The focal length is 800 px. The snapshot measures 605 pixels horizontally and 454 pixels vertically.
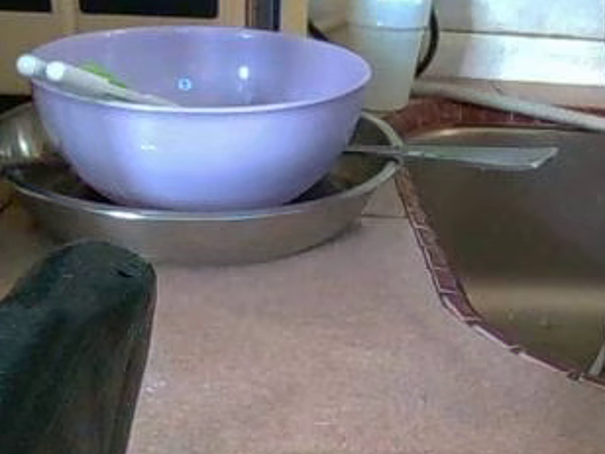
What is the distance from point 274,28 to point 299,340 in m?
0.214

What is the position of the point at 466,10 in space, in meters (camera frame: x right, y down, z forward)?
(0.120, -0.159, 0.581)

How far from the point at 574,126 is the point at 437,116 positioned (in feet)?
0.316

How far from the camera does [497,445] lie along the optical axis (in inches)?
8.83

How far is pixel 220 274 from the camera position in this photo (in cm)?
31.0

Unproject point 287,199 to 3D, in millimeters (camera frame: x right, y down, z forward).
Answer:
(-7, -11, 330)

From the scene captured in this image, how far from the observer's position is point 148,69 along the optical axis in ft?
1.240

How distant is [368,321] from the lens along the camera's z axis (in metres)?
0.282

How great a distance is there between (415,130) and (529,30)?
0.156 m

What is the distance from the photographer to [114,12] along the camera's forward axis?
1.360 ft

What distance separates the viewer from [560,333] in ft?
1.714

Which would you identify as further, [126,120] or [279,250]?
[279,250]

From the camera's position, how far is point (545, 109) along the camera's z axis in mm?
529

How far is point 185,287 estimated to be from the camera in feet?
0.983

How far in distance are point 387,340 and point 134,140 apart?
0.117m

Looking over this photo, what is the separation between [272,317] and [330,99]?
0.287 ft

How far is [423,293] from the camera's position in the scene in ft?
0.987

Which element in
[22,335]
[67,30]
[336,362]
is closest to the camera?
[22,335]

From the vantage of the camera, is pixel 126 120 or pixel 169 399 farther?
pixel 126 120

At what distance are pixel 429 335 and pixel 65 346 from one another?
214 millimetres

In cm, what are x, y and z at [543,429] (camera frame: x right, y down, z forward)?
(7.2, 6.1, 23.1)

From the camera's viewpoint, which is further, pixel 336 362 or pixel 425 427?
pixel 336 362

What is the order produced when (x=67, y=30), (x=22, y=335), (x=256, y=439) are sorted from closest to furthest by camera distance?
1. (x=22, y=335)
2. (x=256, y=439)
3. (x=67, y=30)
